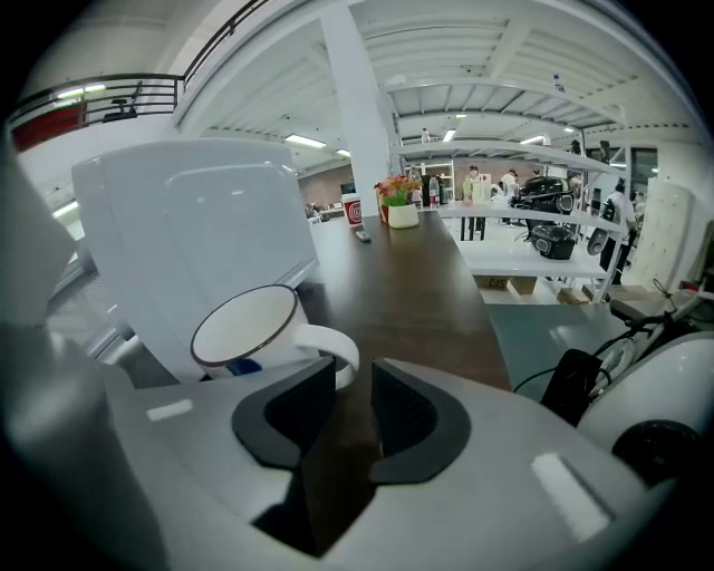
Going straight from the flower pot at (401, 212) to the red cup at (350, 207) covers 237 millimeters.
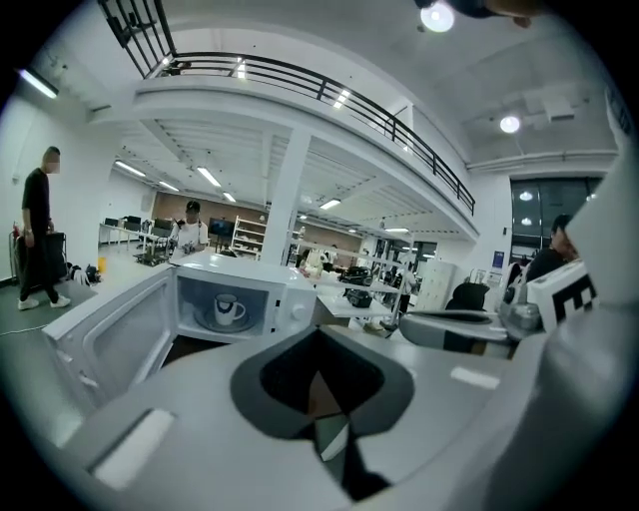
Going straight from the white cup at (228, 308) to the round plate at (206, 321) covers 106 millimeters.
